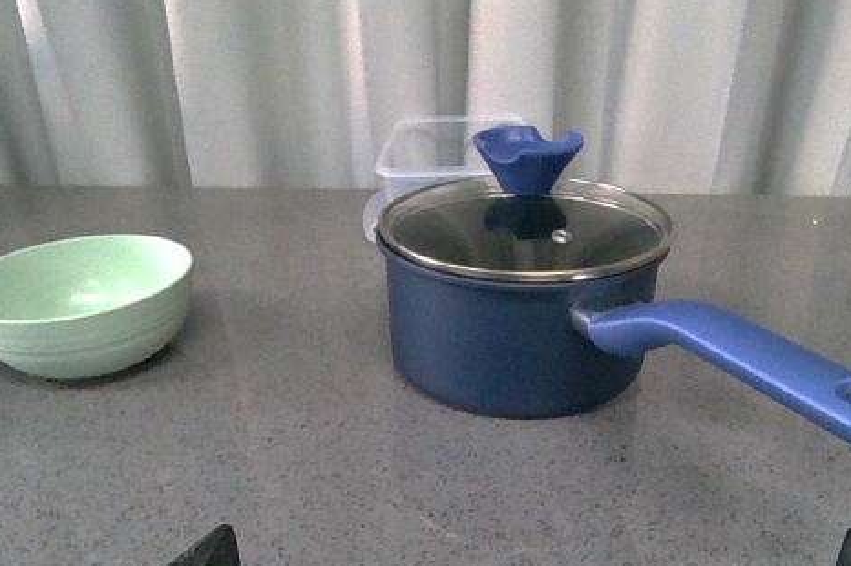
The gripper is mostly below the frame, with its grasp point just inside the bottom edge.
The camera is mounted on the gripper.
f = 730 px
Along the tool axis, the pot at [526, 314] sits beyond the tool tip by 25.4 centimetres.
The horizontal offset in the image from the tool tip to the pot at [526, 314] is 2.2 centimetres to the right.
